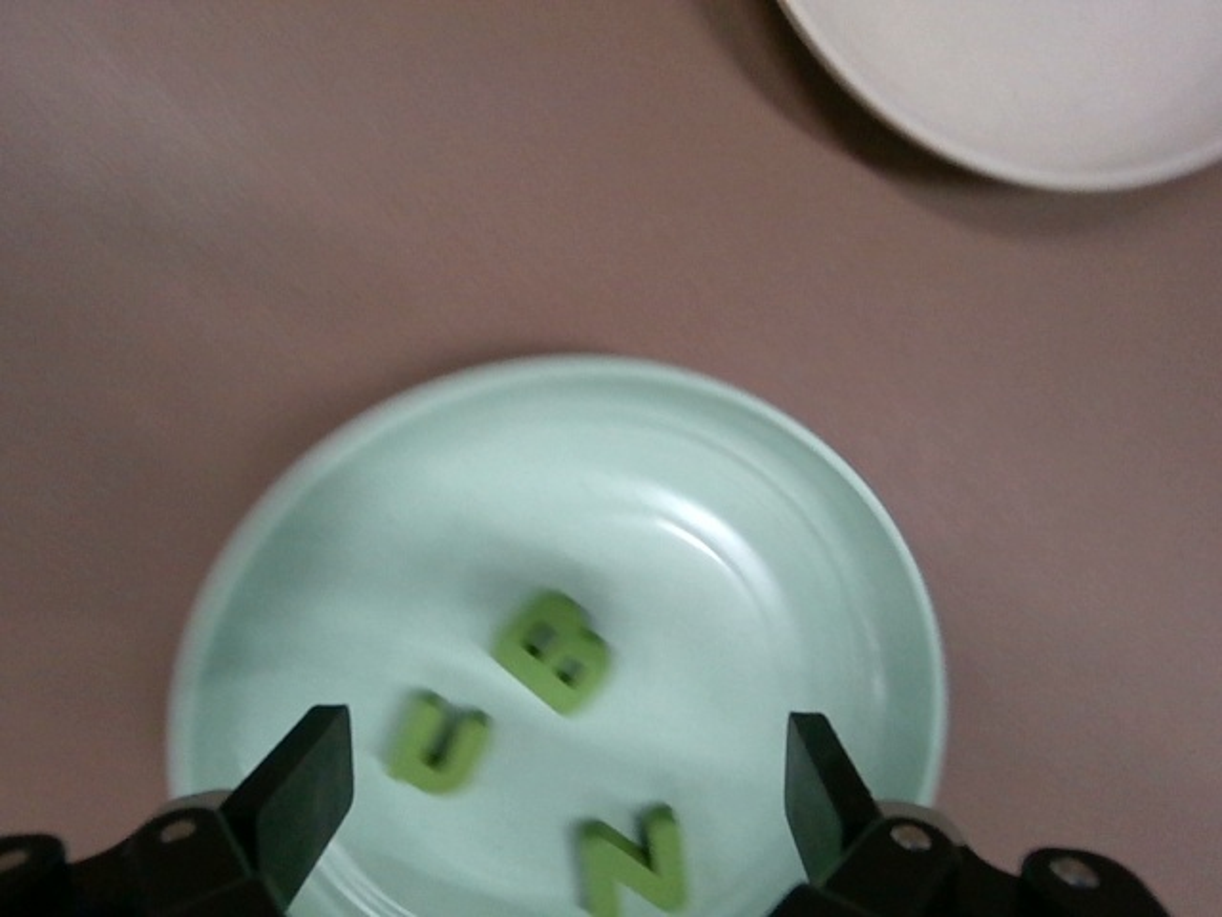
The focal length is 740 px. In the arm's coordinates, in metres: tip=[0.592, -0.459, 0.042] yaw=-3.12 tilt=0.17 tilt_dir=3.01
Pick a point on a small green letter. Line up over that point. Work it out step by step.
Small green letter: at (548, 650)
Going straight down, the gripper lands at: (556, 685)
Gap right in the picture ≈ -0.002 m
Gap up in the picture ≈ 0.010 m
Picture right, in the arm's axes = (cos(yaw), sin(yaw)) = (cos(-3.12), sin(-3.12)) = (-1.000, -0.022)
Picture up, in the arm's axes = (-sin(yaw), cos(yaw)) = (0.022, -1.000)
Move = gap right · picture right + gap up · picture up = -0.002 · (-1.000, -0.022) + 0.010 · (0.022, -1.000) = (0.002, -0.010) m
Goal = tip + move = (0.592, -0.459) + (0.002, -0.010) = (0.594, -0.469) m
Length of the move = √(0.002² + (-0.010)²) = 0.010 m
Already lined up (within 0.02 m)? 0.010 < 0.02, so yes
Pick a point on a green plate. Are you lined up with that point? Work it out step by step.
Green plate: at (745, 581)
Going straight down, the gripper lands at: (556, 685)
Gap right in the picture ≈ 0.055 m
Gap up in the picture ≈ 0.024 m
Picture right, in the arm's axes = (cos(yaw), sin(yaw)) = (cos(-3.12), sin(-3.12)) = (-1.000, -0.022)
Picture up, in the arm's axes = (-sin(yaw), cos(yaw)) = (0.022, -1.000)
Move = gap right · picture right + gap up · picture up = 0.055 · (-1.000, -0.022) + 0.024 · (0.022, -1.000) = (-0.054, -0.025) m
Goal = tip + move = (0.592, -0.459) + (-0.054, -0.025) = (0.538, -0.484) m
Length of the move = √((-0.054)² + (-0.025)²) = 0.060 m
Lined up (within 0.02 m)? 0.060 ≥ 0.02, so no
